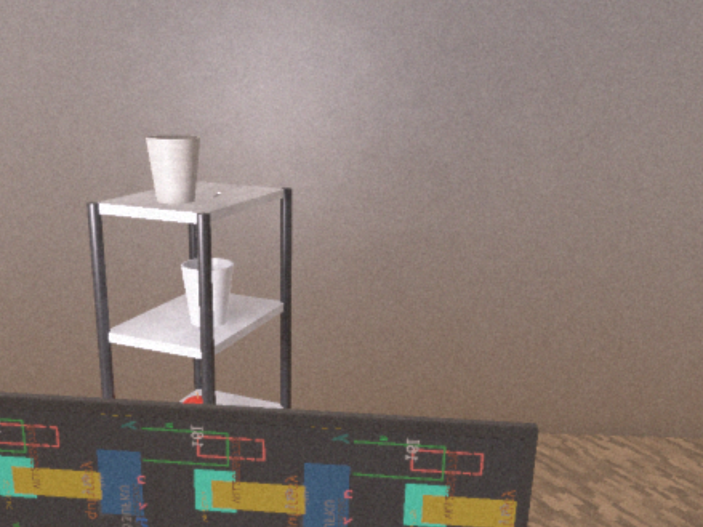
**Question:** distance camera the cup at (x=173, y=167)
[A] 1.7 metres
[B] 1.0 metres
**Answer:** [B]

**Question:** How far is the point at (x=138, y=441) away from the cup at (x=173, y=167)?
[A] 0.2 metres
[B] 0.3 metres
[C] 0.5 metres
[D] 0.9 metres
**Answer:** [C]

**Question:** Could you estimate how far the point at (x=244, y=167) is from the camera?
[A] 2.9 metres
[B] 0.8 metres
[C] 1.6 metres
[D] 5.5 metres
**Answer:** [A]

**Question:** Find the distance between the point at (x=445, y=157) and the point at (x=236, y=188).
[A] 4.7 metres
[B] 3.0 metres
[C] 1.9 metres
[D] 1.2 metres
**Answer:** [C]

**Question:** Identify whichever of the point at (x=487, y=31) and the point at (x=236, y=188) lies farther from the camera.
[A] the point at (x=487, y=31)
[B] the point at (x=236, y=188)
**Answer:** [A]

